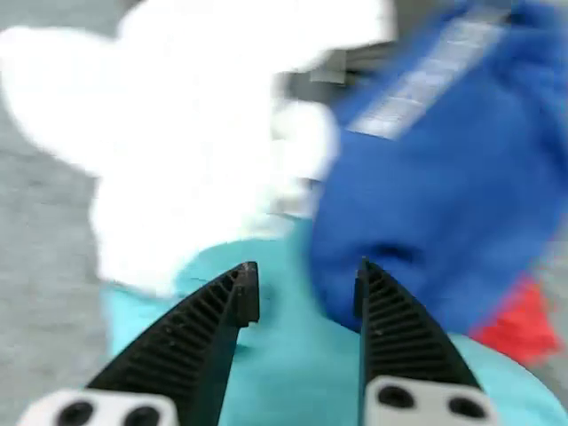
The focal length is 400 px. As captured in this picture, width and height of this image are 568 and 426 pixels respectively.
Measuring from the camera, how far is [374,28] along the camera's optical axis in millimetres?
230

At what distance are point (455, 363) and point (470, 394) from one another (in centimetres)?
1.2

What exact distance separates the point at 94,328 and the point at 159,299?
4.1cm

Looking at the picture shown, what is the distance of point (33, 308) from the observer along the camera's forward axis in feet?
0.756

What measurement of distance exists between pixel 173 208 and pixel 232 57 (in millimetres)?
90

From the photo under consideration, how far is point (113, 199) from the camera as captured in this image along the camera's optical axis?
0.225 m

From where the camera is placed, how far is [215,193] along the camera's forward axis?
0.232 metres

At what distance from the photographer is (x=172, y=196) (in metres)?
0.229

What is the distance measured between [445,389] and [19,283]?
231 millimetres

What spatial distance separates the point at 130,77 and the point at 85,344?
6.10 inches

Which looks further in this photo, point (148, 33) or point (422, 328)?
point (148, 33)

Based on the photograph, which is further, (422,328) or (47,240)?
(47,240)

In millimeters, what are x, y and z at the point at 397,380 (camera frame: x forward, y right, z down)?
(77, 23, 33)

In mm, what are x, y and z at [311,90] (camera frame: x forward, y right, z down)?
(230, 22, -67)

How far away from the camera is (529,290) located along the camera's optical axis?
240 mm

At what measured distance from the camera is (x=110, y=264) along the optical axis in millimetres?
231

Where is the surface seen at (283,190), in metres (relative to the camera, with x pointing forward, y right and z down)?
(0.238, 0.006, -0.010)

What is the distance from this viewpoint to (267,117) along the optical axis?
22.9 centimetres

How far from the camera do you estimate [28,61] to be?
0.685 ft

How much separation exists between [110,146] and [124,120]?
16 millimetres
